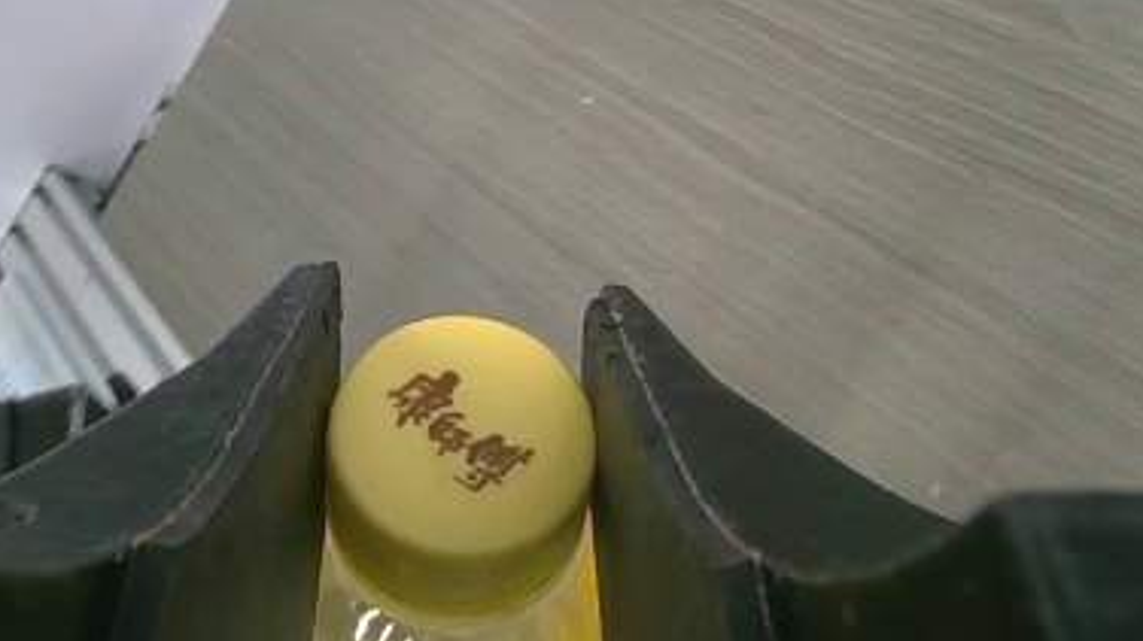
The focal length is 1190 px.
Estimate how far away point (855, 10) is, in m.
0.423
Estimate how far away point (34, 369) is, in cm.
68.1
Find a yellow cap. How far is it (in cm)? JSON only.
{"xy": [460, 423], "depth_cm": 12.4}
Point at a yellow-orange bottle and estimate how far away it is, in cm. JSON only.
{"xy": [472, 530], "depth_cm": 11.7}
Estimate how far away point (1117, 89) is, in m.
0.358
